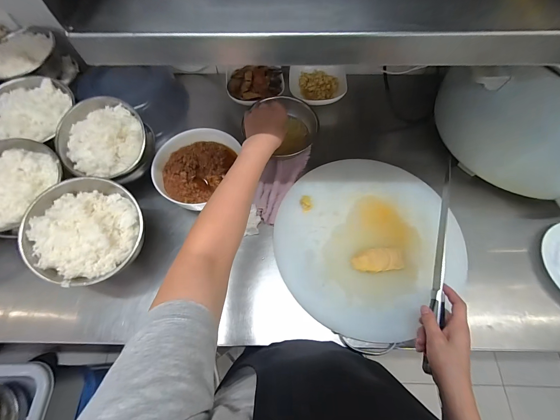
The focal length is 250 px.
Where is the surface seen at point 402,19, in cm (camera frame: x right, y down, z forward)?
(14.0, -21.7, 28.4)

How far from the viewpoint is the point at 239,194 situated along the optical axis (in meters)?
0.345

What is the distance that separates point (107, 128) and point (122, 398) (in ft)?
1.544

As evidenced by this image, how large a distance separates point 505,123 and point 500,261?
27.5cm

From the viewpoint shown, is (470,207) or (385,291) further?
(470,207)

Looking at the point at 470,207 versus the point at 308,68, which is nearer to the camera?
the point at 470,207

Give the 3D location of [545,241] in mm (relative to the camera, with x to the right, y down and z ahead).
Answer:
(533, 63, 500)

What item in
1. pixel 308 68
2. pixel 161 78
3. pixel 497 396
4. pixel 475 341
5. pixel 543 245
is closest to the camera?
pixel 475 341

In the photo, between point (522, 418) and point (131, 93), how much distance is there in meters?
1.920

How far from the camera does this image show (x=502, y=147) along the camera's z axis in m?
0.485

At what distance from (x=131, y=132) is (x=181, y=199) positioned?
0.159 meters

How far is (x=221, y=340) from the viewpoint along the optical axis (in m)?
0.559

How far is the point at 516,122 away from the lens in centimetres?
44.1

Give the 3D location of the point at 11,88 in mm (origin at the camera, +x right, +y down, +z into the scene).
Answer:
(-556, -252, 517)

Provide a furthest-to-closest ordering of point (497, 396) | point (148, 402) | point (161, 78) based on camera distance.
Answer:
point (497, 396), point (161, 78), point (148, 402)

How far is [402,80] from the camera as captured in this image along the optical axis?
2.187ft

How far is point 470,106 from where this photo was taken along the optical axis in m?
0.503

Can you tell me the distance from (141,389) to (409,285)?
0.437 meters

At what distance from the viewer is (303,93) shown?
0.686 metres

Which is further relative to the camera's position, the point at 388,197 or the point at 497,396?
the point at 497,396

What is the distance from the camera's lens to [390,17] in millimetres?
279

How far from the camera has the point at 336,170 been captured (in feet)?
1.878

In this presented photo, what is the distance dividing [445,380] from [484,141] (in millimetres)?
456
